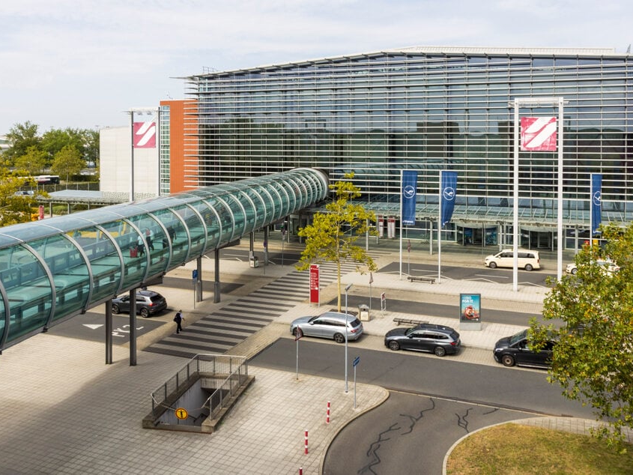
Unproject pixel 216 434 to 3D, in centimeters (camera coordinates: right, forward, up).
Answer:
(-298, 1812, -583)

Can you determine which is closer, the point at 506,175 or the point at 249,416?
the point at 249,416

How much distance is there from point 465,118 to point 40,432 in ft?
132

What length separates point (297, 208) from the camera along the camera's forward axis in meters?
44.0

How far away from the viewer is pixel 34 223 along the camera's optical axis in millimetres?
18150

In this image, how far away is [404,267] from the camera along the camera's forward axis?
43.5m

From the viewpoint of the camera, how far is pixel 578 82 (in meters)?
45.6

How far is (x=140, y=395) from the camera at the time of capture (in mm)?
20839

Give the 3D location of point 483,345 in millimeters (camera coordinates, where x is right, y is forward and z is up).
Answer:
(7198, 26553, -4633)

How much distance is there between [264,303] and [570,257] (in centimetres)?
2449

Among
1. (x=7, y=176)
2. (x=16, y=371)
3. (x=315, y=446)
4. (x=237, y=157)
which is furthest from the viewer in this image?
(x=237, y=157)

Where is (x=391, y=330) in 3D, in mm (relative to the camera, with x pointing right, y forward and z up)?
(3259, 26741, -4060)

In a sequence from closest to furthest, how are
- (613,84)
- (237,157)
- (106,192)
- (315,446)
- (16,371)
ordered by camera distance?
1. (315,446)
2. (16,371)
3. (613,84)
4. (237,157)
5. (106,192)

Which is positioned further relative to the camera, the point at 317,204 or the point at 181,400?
the point at 317,204

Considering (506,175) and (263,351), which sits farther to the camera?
(506,175)

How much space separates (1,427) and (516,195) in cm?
2901

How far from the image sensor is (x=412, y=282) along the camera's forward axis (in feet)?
128

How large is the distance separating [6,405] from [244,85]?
4177 centimetres

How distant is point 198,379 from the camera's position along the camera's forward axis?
70.2 feet

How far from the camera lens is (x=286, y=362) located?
24356 millimetres

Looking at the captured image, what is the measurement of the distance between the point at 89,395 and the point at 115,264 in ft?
15.5

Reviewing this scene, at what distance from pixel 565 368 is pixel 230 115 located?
47257mm

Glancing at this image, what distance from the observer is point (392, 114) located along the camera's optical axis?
51.4m
